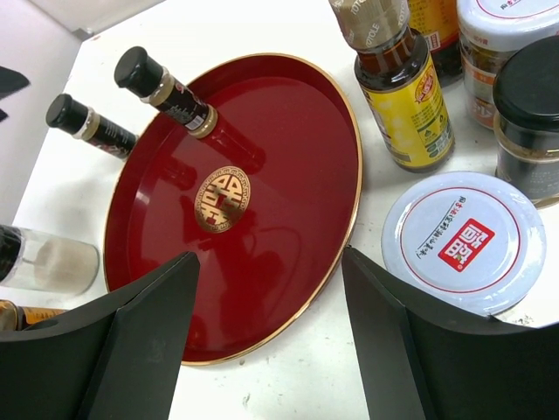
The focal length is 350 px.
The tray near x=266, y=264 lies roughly 14 centimeters from the fingertips.
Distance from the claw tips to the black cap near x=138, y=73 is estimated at 24 centimeters.
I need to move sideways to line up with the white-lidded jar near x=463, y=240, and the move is 8 centimeters to the right.
